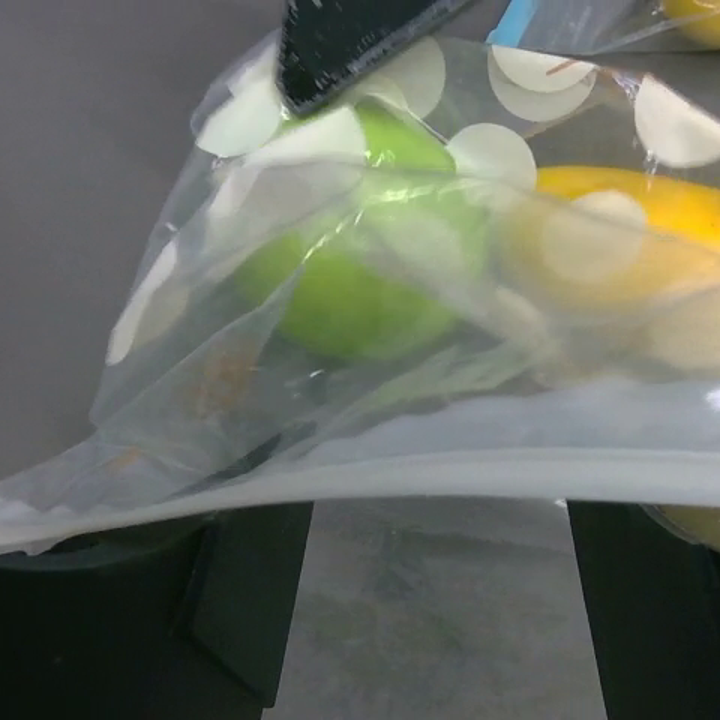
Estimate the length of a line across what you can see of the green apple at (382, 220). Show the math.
Real size ~ 7.3 cm
Opposite edges: (319, 352), (426, 130)
Size in the image = sqrt((426 - 319)**2 + (352 - 130)**2) = 246 px
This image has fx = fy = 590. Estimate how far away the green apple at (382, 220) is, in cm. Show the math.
Depth = focal length * real size / size in the image = 590 * 7.3 / 246 = 17.5 cm
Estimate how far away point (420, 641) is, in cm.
18.8
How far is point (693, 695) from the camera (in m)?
0.074
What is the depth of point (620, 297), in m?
0.190
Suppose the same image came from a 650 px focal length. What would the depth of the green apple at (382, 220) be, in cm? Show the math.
Depth = focal length * real size / size in the image = 650 * 7.3 / 246 = 19.3 cm
